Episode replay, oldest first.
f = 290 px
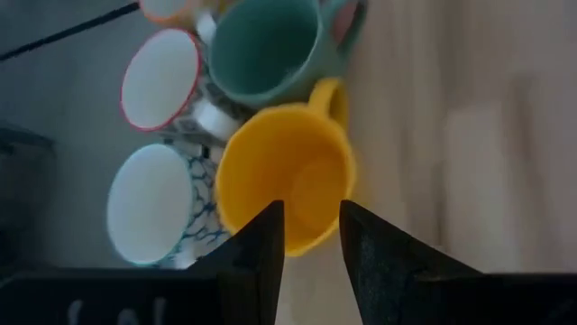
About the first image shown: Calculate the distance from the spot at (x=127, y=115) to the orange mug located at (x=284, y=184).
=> about 137mm
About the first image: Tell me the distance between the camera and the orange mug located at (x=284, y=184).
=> about 248mm
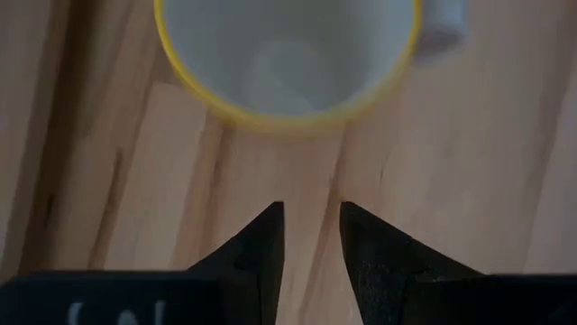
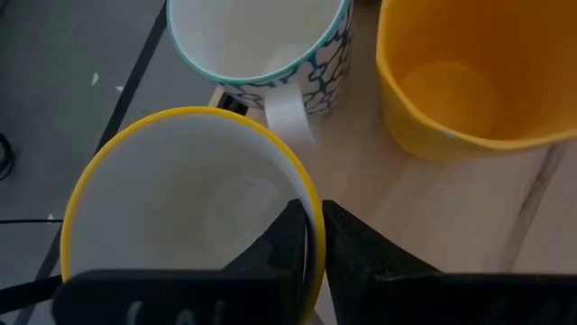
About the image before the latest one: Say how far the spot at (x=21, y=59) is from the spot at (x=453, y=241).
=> about 278mm
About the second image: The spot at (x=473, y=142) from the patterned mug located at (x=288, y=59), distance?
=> about 139mm
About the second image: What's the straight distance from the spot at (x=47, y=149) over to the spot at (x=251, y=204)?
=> about 143mm
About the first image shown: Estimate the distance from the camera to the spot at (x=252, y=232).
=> about 78mm
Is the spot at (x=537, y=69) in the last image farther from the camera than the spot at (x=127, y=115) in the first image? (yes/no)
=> no
